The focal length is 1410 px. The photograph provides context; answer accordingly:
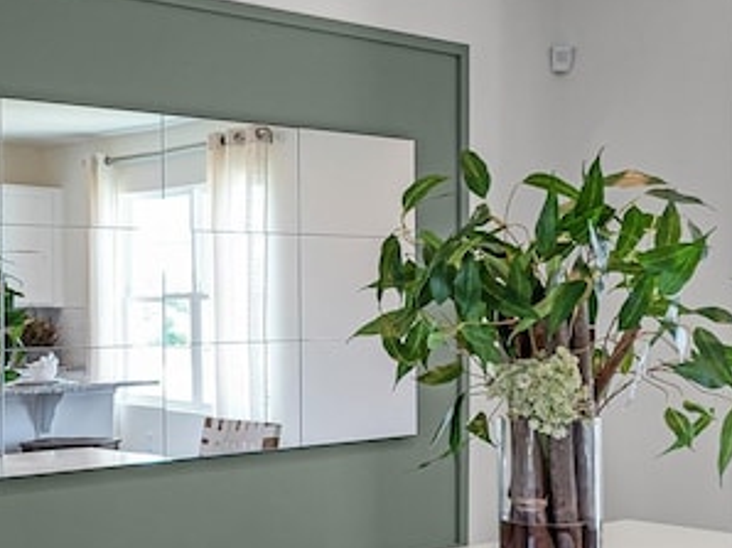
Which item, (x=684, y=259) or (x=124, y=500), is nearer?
(x=684, y=259)

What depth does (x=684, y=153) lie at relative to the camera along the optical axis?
426cm

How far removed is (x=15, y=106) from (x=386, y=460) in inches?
60.9

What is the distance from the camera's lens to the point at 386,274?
8.35 ft

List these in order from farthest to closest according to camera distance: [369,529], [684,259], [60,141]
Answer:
[369,529] > [60,141] > [684,259]

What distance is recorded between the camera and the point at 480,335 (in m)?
2.31

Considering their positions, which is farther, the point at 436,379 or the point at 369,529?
the point at 369,529

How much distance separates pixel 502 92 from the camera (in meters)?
4.53

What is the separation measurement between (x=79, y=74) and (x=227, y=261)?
24.4 inches

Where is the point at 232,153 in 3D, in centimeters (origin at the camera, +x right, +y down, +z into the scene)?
(-35, -32, 376)

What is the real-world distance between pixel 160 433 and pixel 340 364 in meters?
0.64

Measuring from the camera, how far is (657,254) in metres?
2.38

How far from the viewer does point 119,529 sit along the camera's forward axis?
3543 mm

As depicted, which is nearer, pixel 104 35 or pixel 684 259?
pixel 684 259

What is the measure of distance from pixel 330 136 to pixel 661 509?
1.53 m

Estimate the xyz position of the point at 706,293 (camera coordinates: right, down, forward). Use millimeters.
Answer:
(1020, 59, 4180)

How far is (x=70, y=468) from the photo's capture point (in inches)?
135

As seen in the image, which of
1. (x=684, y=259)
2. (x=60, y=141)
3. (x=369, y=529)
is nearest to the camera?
(x=684, y=259)

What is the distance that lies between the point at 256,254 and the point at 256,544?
782 mm

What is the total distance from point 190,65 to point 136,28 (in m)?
0.18

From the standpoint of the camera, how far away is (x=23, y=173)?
11.0ft

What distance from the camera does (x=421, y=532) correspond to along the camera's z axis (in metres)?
4.29

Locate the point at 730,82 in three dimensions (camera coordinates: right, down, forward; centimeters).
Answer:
(108, -57, 413)
